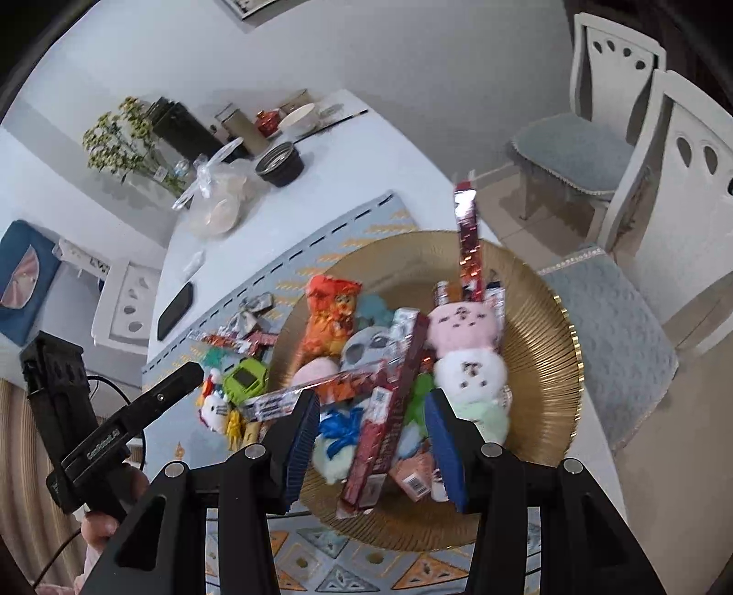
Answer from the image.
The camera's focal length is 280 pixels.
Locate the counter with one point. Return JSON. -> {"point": [347, 151]}
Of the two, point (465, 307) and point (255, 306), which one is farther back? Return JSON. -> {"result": "point (255, 306)"}
